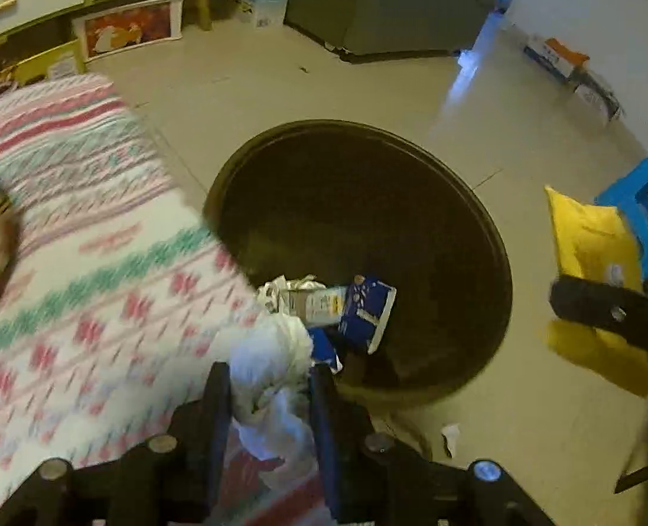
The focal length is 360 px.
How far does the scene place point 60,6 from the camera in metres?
0.539

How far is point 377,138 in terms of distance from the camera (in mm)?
337

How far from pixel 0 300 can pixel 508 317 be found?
0.345 m

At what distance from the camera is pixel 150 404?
0.141 metres

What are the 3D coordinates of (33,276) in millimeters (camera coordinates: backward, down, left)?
(-151, 5, 156)

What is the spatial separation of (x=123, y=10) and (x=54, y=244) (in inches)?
37.89

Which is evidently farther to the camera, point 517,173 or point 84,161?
point 517,173

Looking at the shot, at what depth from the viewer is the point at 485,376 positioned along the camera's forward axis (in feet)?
1.844

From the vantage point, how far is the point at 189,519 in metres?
0.056

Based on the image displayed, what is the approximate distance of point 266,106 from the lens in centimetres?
78.6

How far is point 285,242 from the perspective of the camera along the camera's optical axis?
432 mm

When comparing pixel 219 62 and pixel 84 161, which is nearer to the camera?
pixel 84 161

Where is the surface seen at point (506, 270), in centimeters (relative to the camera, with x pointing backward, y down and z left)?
(-28.8, 0.5, -16.0)

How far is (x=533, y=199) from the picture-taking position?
908 mm

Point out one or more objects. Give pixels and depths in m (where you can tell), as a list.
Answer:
- blue-and-white carton (367, 306): 0.466 m
- crumpled white tissue (269, 362): 0.109 m
- striped patterned cloth (51, 327): 0.141 m
- dark round trash bin (464, 197): 0.330 m
- yellow bag (588, 244)

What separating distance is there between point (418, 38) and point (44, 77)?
1.192 meters

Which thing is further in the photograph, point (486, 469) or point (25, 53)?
point (25, 53)

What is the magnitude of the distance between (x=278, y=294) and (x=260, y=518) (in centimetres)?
33.5
